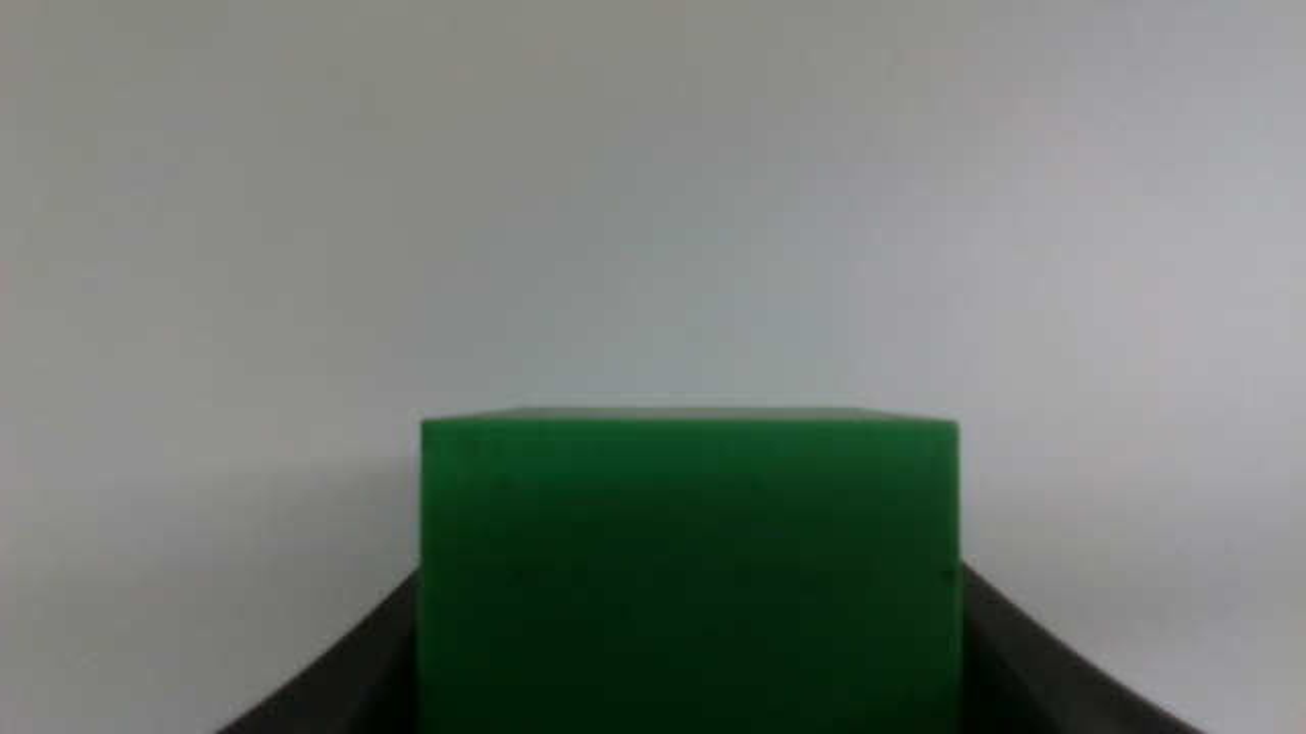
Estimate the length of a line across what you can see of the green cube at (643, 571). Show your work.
Real size ≈ 5.0 cm
Opposite edges: (421, 571), (962, 571)
Size in the image = 962 - 421 = 541 px
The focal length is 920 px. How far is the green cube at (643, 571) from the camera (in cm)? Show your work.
Distance = focal length × real size / size in the image = 920 × 5.0 / 541 = 8.5 cm
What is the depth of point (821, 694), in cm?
8.3
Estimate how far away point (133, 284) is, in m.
0.169
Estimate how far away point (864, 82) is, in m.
0.173
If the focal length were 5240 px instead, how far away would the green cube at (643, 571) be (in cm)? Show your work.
Distance = focal length × real size / size in the image = 5240 × 5.0 / 541 = 48.4 cm
